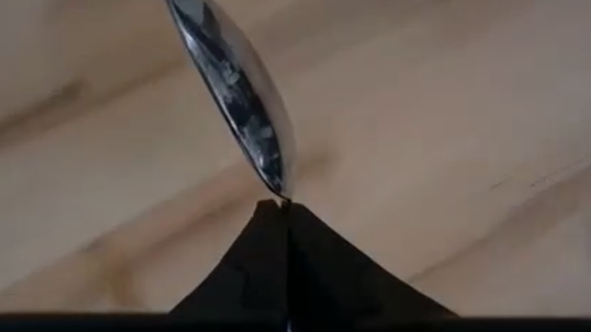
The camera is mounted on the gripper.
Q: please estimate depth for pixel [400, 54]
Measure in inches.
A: 7.6 inches
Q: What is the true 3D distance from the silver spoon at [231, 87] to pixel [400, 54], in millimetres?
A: 119 millimetres
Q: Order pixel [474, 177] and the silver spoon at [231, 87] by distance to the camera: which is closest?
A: the silver spoon at [231, 87]
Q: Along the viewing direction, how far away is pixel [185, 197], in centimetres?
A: 17.2 centimetres
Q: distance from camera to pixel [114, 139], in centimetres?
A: 15.6 centimetres
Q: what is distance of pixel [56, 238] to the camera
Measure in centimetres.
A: 15.7 centimetres
